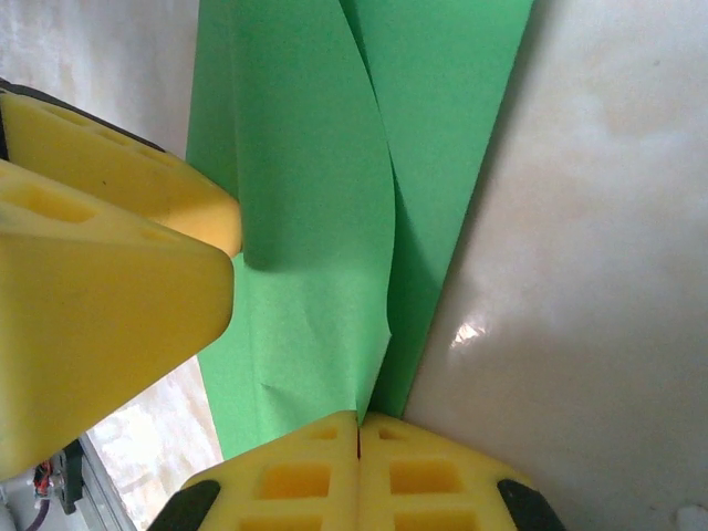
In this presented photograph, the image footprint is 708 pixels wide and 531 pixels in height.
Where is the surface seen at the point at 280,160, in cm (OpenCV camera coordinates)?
(-1.6, -2.4, 9.4)

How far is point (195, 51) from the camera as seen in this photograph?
0.122 metres

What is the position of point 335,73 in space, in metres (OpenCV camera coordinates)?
(-0.003, -0.037, 0.081)

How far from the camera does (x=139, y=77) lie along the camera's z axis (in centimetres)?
15.0

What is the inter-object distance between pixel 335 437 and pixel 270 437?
0.039 metres

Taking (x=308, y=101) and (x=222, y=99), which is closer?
(x=308, y=101)

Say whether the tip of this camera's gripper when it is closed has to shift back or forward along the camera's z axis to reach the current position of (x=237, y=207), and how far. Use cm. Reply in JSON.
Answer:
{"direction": "forward", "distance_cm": 2.0}

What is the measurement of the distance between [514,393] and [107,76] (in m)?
0.185

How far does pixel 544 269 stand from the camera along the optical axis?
64 mm

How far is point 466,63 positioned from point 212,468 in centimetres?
7.4

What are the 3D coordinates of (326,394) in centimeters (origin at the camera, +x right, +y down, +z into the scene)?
(-0.6, 2.8, 9.6)

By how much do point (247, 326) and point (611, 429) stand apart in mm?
87

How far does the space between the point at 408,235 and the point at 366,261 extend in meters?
0.010

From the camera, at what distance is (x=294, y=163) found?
3.59 inches

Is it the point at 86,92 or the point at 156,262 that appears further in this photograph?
the point at 86,92

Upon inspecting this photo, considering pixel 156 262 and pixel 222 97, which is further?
pixel 222 97

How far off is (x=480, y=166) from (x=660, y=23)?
0.089 ft

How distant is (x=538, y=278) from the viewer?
0.213 ft

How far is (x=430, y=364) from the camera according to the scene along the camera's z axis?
0.266 ft

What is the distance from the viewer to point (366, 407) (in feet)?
0.288

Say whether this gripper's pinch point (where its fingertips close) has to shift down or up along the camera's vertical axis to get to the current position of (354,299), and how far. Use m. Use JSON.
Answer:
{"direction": "up", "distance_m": 0.030}

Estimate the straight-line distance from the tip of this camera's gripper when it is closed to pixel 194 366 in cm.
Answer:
8.1

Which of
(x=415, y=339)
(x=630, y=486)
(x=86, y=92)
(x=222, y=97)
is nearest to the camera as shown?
(x=630, y=486)

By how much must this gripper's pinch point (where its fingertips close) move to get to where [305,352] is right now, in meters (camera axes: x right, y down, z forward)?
(-0.012, -0.017, 0.005)

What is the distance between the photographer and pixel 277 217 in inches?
3.85

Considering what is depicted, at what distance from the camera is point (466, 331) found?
0.246 ft

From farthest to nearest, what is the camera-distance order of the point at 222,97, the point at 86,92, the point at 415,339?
the point at 86,92 → the point at 222,97 → the point at 415,339
